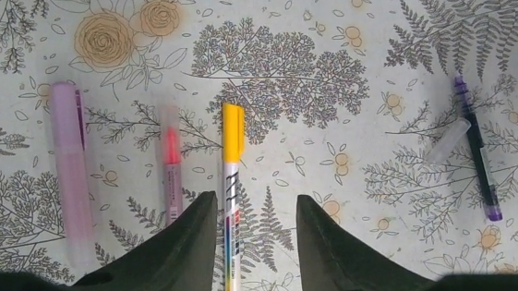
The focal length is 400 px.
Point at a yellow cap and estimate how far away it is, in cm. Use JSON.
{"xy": [232, 111], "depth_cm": 27.1}
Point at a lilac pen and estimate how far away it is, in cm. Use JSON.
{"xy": [66, 102], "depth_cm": 24.7}
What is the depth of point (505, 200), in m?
0.32
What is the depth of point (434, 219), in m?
0.30
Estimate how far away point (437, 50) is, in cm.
31.0
